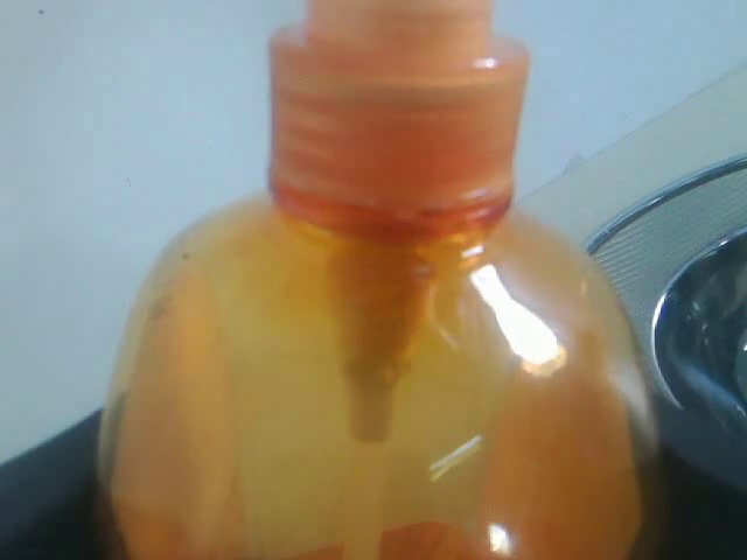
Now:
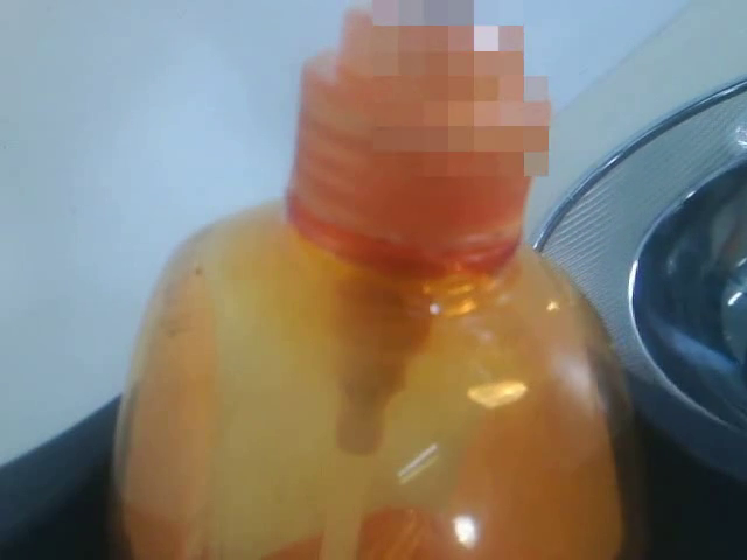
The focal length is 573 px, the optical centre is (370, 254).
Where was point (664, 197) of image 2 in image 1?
[695, 244]
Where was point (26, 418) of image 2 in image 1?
[55, 374]
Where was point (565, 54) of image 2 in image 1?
[612, 95]
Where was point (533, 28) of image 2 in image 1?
[585, 67]
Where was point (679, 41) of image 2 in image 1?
[726, 97]
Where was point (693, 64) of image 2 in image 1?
[737, 121]
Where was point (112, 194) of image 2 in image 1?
[168, 174]
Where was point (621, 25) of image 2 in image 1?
[671, 74]
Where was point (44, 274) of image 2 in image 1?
[94, 241]
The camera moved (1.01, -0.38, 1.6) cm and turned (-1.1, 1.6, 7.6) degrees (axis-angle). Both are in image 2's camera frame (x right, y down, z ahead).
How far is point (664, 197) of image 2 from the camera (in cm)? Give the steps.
In image 1: (695, 244)
Lens distortion: small
Without the rotation = (695, 244) rotated by (1.1, -1.6, -7.6) degrees = (670, 192)
Disparity in x = 670 − 664 = 6 px, too small to triangulate
Estimated depth ≈ 24.0 cm
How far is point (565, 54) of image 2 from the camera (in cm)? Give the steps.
In image 1: (612, 95)
Lens distortion: small
Without the rotation = (612, 95) rotated by (1.1, -1.6, -7.6) degrees = (571, 55)
Disparity in x = 571 − 565 = 6 px, too small to triangulate
Estimated depth ≈ 45.9 cm
